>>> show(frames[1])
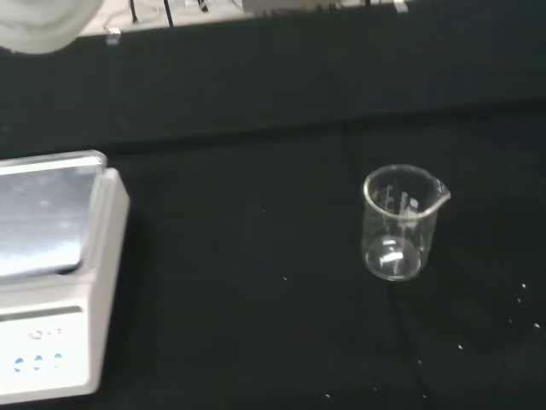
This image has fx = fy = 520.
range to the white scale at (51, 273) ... 44.4 cm
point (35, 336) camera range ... 42.7 cm
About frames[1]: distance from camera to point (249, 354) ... 45.4 cm
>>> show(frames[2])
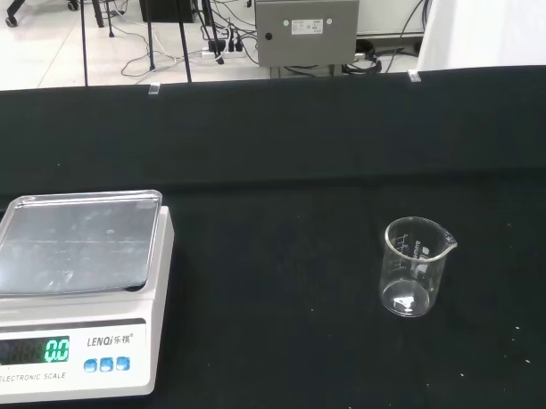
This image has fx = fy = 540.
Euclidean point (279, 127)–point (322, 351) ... 44.0 cm
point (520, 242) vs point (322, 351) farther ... point (520, 242)
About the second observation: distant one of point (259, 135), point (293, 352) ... point (259, 135)
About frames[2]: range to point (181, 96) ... 99.9 cm
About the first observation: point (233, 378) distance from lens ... 44.0 cm
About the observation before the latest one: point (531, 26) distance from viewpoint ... 80.2 cm
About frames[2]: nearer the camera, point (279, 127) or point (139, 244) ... point (139, 244)
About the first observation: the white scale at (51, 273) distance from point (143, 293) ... 9.2 cm
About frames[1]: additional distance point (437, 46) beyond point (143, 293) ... 27.3 cm
